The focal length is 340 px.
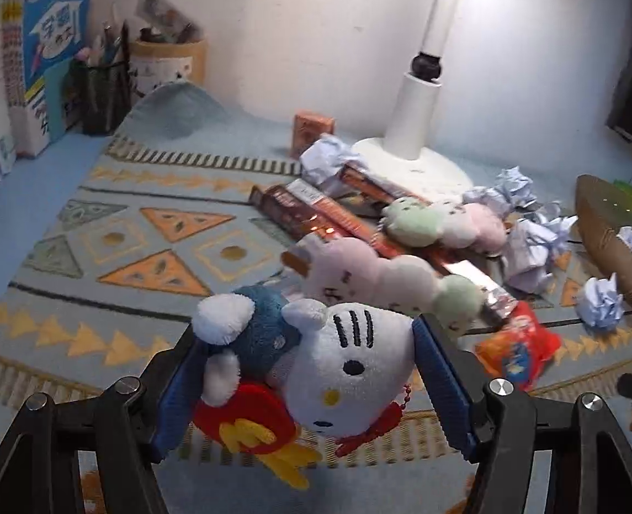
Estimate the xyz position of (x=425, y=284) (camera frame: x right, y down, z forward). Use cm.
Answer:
(6.1, 1.6, 18.1)

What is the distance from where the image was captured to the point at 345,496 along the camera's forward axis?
140 mm

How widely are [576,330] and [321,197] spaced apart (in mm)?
278

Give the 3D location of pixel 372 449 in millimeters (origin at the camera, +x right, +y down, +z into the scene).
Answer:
(31, 105, 162)

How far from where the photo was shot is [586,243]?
0.320 metres

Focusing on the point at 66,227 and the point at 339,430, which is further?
the point at 66,227

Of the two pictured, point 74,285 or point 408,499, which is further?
point 74,285

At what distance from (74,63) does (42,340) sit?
0.369 meters

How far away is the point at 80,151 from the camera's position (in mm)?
324

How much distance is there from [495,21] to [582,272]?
0.355m

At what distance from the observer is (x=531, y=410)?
0.061m

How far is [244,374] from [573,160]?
67.4 centimetres

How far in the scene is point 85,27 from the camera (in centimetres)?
30.3

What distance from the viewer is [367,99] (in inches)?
16.75

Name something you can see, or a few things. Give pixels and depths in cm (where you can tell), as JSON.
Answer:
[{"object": "small orange box", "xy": [311, 134]}, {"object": "white desk lamp", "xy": [420, 115], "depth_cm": 35.6}, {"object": "red snack bag", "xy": [517, 347], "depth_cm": 19.5}, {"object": "white cat plush toy", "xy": [343, 369], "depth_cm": 9.9}, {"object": "patterned mat", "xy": [140, 247], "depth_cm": 23.6}]

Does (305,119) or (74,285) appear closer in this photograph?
(74,285)

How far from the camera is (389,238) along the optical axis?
26.5 cm

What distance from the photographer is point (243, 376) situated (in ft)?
0.326
